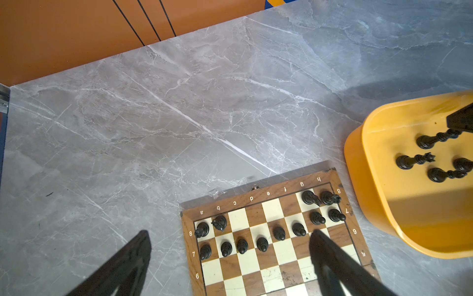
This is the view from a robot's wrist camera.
Is the yellow tray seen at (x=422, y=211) on the left or right of the gripper as seen in the photo?
right

With 20 centimetres more along my pointing direction, would I still be short of the board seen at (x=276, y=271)?
no

gripper has to go right for the board?
yes

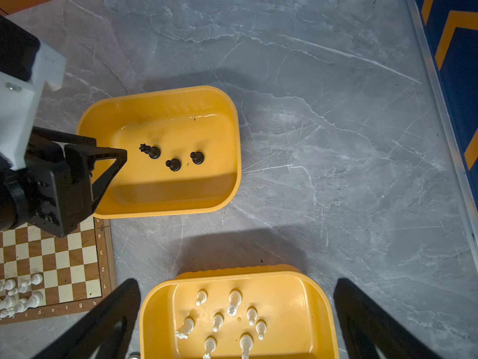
Is the yellow tray seen at (x=186, y=121) on the left or right of the gripper as seen in the photo?
left

With 10 centimetres more along my pointing direction, would I still be short of the board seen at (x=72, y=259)?
yes

gripper has to go right for the board?
no

